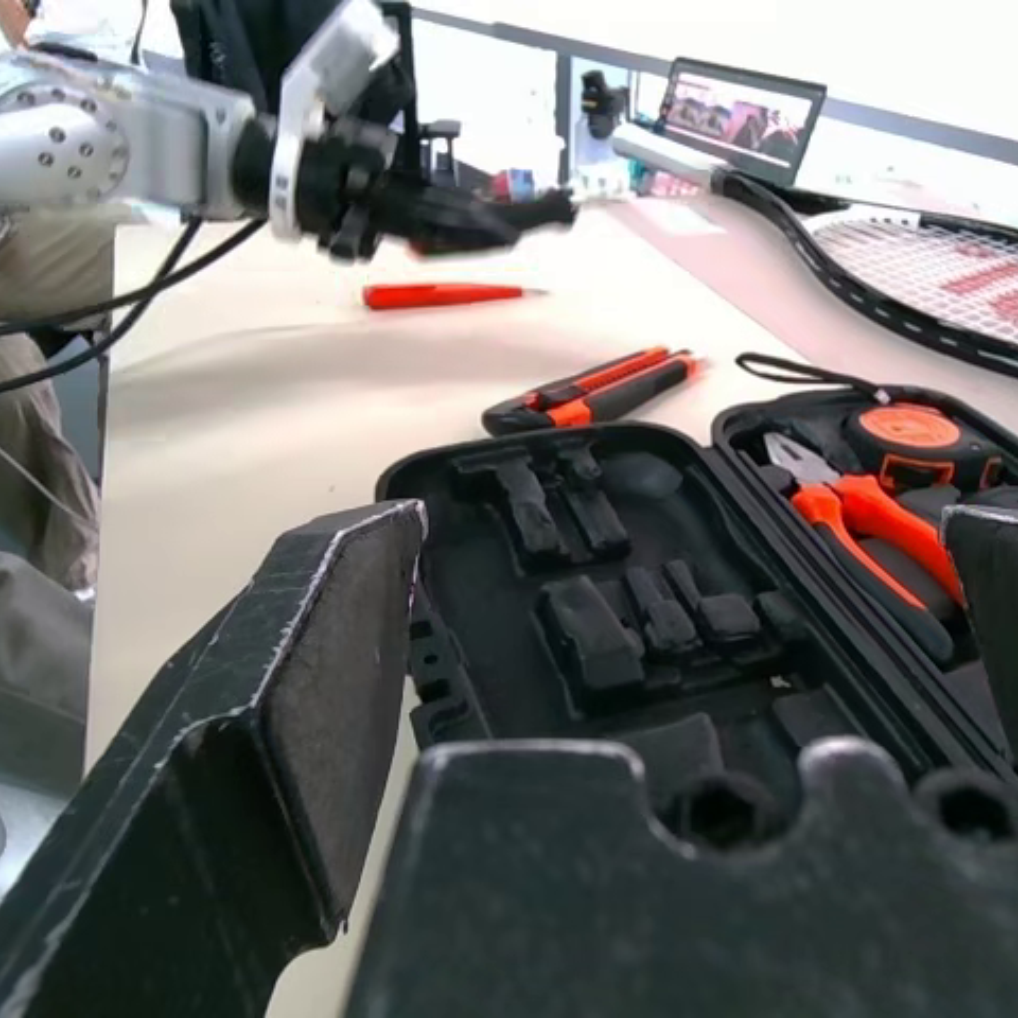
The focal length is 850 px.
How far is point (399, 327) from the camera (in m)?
0.519
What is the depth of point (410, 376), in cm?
46.1
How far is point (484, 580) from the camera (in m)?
0.317
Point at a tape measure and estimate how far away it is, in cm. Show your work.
Position in the image: (906, 444)
Opposite edges: (853, 447), (995, 447)
Size in pixels = 995 - 853 = 142 px
True size: about 6.4 cm
Distance = focal length * true size / size in pixels = 850 * 6.4 / 142 = 38.3 cm
